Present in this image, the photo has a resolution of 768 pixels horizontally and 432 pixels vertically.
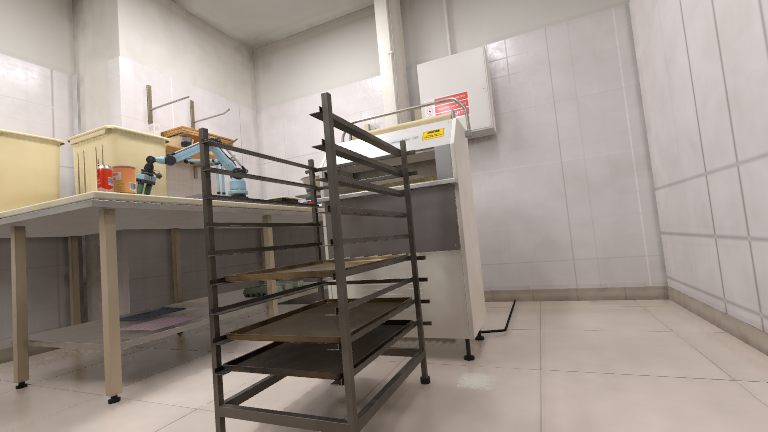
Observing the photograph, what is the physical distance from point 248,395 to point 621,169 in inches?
106.85

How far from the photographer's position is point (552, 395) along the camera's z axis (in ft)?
4.00

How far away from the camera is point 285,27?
364.1 centimetres

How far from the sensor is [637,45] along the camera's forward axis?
249.2 cm

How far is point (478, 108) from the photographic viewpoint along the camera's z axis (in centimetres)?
277.7

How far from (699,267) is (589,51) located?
1680 millimetres

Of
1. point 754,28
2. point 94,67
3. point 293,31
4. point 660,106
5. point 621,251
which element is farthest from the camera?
point 293,31

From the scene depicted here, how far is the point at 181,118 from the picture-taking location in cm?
307.4

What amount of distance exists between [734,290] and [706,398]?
0.76 m

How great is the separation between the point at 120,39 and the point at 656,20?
3.61m

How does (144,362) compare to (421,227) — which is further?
(144,362)

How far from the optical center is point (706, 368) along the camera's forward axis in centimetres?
132.0

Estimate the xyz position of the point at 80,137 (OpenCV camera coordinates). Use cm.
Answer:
(-179.4, -46.4, 212.5)

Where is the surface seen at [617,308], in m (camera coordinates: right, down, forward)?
(1.507, 0.597, 2.320)

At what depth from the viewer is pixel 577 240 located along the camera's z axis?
8.754ft

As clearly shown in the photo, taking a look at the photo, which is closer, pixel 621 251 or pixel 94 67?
pixel 621 251

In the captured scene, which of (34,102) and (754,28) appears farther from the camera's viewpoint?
(34,102)

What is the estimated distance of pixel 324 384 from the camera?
4.907ft

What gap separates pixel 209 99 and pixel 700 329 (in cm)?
393.0

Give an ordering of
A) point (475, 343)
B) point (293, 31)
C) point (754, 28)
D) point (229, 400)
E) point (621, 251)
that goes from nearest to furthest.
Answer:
point (229, 400) → point (754, 28) → point (475, 343) → point (621, 251) → point (293, 31)

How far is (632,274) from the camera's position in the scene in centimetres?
252.7

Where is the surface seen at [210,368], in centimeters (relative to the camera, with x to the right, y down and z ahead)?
(-88.9, 78.2, 184.3)

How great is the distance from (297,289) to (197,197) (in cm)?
99.7
